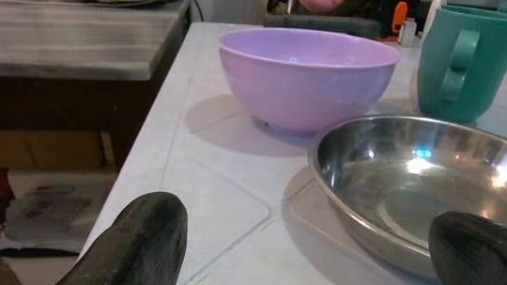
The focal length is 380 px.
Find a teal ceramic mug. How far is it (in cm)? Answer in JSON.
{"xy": [468, 44], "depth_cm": 29.6}
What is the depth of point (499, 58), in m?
0.318
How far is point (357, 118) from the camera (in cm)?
26.1
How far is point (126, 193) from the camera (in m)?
0.228
